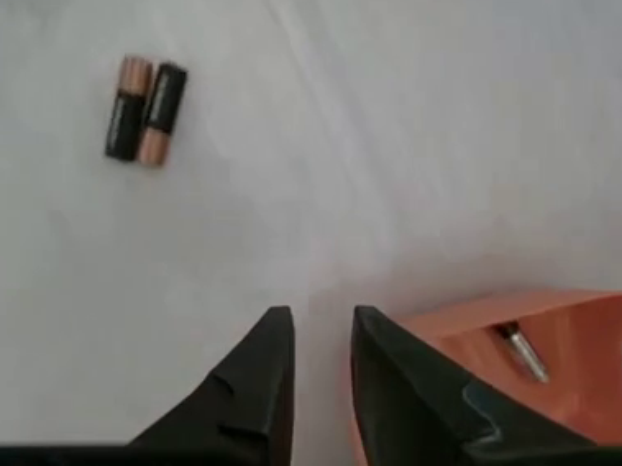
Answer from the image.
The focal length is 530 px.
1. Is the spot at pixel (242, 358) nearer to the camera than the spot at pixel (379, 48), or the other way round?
spot at pixel (242, 358)
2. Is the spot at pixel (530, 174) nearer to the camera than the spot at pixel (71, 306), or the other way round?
spot at pixel (71, 306)
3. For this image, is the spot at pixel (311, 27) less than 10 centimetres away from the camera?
no
